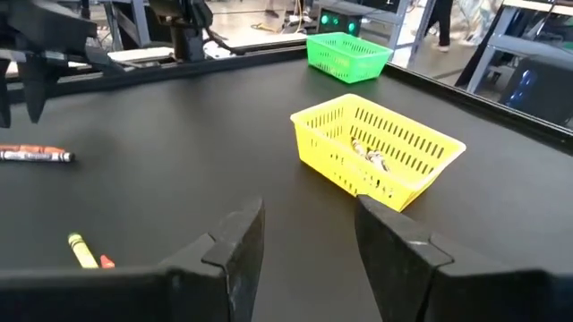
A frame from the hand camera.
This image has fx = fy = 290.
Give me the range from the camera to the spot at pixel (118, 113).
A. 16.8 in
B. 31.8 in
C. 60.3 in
A.

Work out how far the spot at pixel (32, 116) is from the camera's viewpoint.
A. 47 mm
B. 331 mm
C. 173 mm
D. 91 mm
B.

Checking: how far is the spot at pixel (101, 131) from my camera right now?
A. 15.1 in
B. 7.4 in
A.

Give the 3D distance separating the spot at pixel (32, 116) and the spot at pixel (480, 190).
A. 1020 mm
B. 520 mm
B.

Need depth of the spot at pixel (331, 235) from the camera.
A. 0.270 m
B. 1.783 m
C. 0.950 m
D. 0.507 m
A.

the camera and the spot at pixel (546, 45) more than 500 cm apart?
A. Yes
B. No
B.

